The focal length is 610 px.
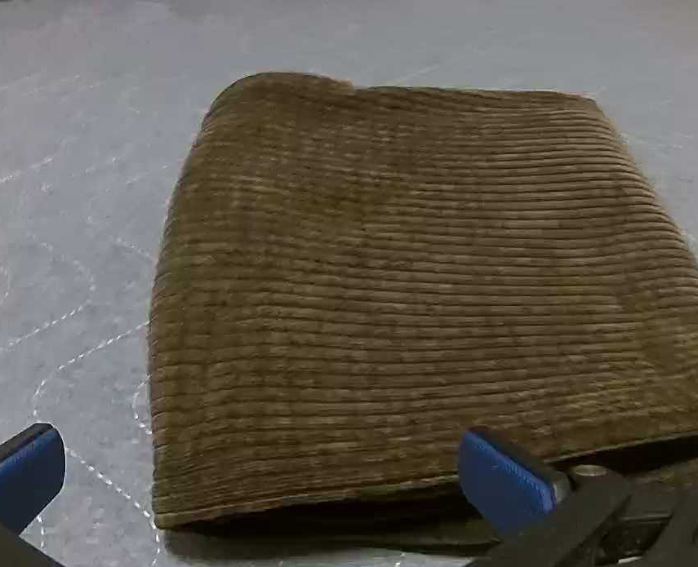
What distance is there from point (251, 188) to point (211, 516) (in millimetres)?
154

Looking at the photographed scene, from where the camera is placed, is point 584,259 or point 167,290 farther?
point 584,259

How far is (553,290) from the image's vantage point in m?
0.278

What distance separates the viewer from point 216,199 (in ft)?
0.899

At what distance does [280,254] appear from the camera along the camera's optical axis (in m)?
0.261

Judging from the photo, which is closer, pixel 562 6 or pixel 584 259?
pixel 584 259

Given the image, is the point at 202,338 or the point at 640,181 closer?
the point at 202,338

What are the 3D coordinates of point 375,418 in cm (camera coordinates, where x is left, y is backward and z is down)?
(-1.0, -21.8, 4.9)

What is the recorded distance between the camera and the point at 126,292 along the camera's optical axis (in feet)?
1.067

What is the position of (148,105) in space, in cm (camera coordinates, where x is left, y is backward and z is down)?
(16.3, -46.8, -14.8)

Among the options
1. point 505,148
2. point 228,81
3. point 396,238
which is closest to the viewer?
point 396,238

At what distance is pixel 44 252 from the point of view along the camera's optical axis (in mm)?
339

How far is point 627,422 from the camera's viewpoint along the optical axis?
21.8 centimetres

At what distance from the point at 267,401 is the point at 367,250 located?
92 millimetres

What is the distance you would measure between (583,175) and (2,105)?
0.463 meters

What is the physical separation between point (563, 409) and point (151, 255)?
245 millimetres

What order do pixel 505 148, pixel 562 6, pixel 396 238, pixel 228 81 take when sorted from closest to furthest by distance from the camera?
pixel 396 238, pixel 505 148, pixel 228 81, pixel 562 6

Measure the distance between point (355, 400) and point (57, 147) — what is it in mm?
330

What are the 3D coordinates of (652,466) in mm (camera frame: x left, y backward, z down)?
(-129, -223, 74)

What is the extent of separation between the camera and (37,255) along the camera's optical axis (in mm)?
335

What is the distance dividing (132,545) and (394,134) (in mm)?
252

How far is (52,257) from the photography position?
1.105 ft

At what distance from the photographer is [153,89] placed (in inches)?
19.23
